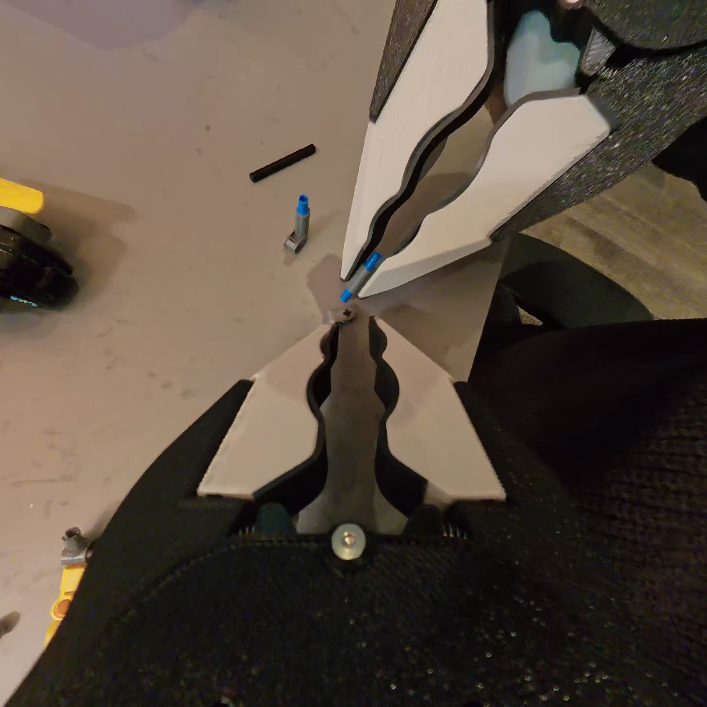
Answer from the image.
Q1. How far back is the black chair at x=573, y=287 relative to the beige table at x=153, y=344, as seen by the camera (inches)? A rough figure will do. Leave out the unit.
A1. 7

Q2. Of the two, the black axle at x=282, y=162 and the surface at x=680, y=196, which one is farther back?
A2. surface at x=680, y=196

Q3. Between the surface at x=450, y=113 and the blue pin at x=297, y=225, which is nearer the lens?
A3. surface at x=450, y=113

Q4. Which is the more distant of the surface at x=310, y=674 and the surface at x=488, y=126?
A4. surface at x=488, y=126

